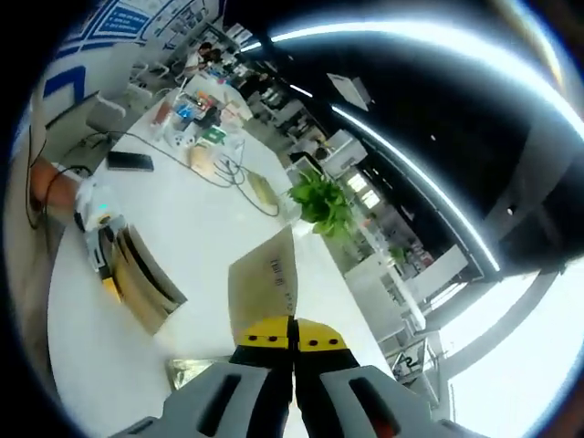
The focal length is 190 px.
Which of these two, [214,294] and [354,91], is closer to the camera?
[214,294]

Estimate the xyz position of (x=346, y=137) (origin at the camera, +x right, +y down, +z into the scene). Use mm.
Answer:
(1354, -2579, 5242)

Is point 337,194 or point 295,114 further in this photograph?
point 295,114

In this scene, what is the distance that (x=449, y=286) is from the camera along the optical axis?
393.1 cm

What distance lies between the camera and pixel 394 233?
5.54 metres

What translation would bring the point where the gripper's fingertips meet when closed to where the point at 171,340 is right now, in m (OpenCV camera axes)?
(-0.241, 0.152, 0.112)

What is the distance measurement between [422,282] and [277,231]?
195.92 inches

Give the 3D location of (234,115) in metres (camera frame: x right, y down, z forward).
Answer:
(-0.504, -0.826, 1.243)

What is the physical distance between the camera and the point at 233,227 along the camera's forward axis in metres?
0.61

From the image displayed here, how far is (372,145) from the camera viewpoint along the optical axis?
510.8 cm

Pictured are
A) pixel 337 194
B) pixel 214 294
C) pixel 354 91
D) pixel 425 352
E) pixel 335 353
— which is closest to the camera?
pixel 335 353

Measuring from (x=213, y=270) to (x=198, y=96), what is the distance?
117.9 cm

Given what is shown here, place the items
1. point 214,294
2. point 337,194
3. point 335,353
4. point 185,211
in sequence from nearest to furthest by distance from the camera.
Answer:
point 335,353 → point 214,294 → point 185,211 → point 337,194

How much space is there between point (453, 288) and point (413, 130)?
13.694ft

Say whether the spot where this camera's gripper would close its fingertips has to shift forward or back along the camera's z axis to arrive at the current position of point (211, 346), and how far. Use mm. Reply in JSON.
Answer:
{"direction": "forward", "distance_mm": 168}

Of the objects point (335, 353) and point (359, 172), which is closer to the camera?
point (335, 353)

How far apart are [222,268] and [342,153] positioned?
17.999 feet

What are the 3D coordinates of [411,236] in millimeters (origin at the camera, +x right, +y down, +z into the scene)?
(3393, 384, 5278)

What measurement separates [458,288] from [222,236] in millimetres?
5827

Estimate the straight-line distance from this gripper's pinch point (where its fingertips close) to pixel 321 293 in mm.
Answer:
692

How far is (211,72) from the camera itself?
259.4 cm

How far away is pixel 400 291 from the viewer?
2914mm

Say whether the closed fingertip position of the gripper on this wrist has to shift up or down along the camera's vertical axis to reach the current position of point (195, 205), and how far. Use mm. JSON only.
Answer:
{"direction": "up", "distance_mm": 112}

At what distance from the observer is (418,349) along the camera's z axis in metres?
1.59

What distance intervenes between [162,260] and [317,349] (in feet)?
1.31

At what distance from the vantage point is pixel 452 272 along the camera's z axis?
3.88 m

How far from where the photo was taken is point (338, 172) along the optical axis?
547.8 cm
